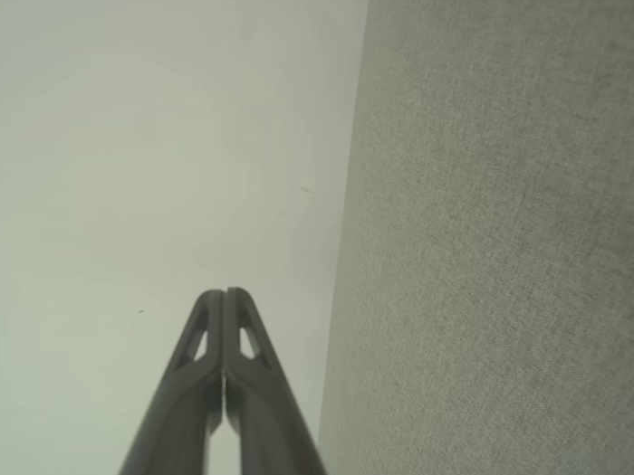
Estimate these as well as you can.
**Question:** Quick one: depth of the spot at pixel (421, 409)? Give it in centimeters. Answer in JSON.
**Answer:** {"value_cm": 28.5}

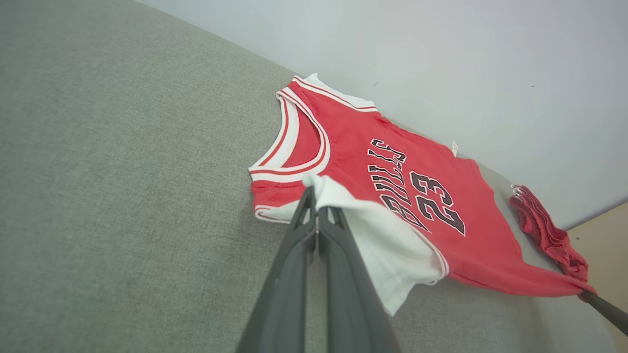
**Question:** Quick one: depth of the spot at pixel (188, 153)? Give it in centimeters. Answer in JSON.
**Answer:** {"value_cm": 20.4}

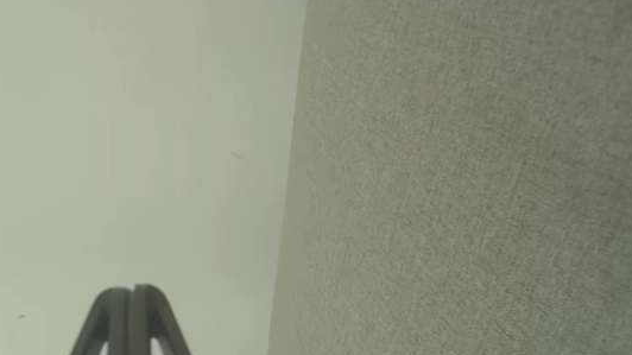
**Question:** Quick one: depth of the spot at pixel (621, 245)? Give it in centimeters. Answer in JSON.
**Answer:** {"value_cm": 17.5}

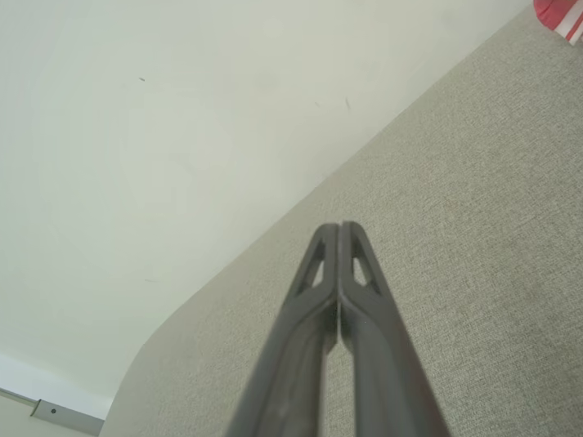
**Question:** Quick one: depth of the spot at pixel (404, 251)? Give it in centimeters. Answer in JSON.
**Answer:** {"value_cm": 29.2}

